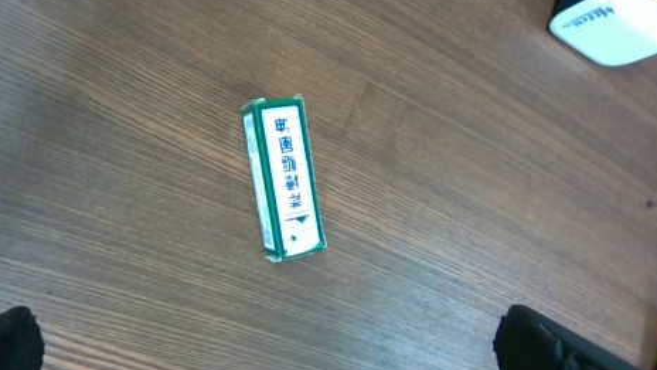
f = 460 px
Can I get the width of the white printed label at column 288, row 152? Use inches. 1
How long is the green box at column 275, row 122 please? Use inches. 4
